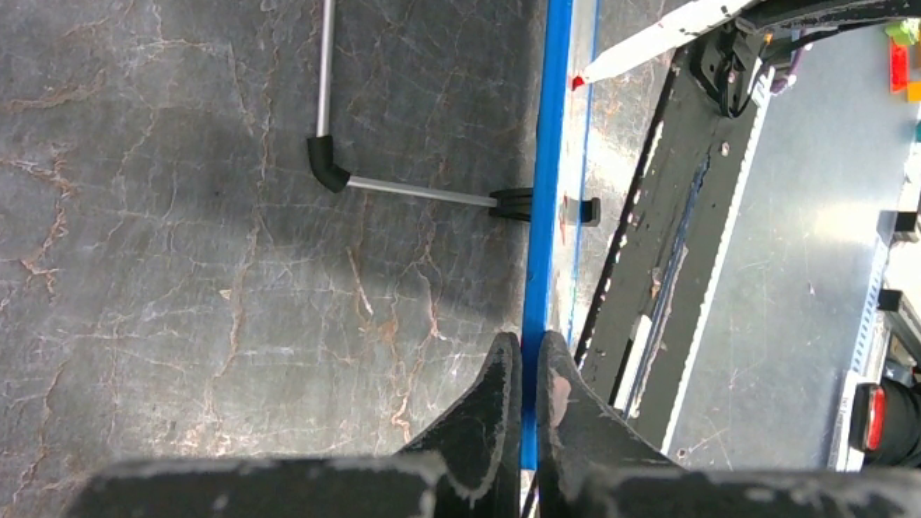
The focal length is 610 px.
Say how far the tool tip is from the white marker @ (713,9). Report lengths in centimeters. Return JSON. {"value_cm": 11.1}
